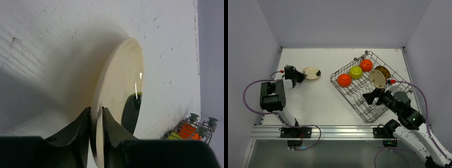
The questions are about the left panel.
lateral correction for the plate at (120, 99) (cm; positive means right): 3.2
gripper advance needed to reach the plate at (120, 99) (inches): 1.9
